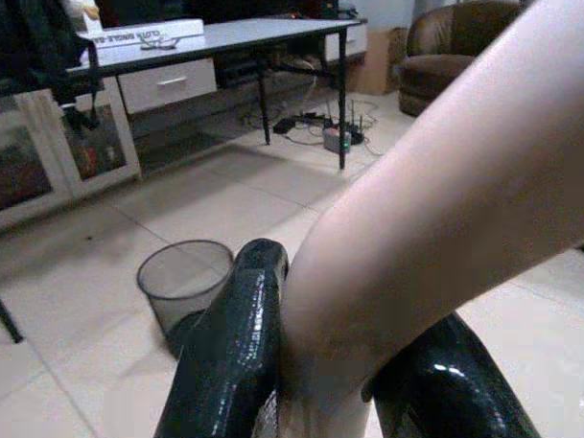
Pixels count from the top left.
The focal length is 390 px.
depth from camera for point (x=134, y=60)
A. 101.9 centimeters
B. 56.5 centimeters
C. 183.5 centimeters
A
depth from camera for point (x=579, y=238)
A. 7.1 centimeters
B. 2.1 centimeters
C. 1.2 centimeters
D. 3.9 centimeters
A
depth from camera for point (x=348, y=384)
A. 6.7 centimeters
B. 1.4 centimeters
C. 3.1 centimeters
A
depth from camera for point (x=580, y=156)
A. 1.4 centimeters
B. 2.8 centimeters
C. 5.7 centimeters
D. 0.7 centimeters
C
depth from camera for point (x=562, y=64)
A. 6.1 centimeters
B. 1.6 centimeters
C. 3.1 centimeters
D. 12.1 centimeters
A
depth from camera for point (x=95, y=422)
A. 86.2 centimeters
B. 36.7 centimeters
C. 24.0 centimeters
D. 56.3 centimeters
A
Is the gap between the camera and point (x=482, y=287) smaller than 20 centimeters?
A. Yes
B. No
A
